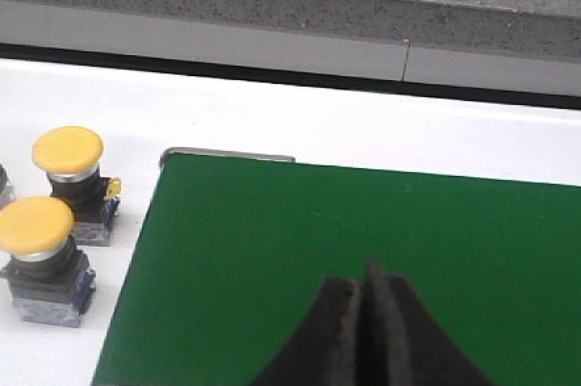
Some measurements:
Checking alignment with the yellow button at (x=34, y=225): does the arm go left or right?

left

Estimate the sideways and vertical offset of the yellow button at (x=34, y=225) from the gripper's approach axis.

Left: 16.3 centimetres / down: 7.0 centimetres

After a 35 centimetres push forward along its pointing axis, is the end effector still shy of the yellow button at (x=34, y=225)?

Nope

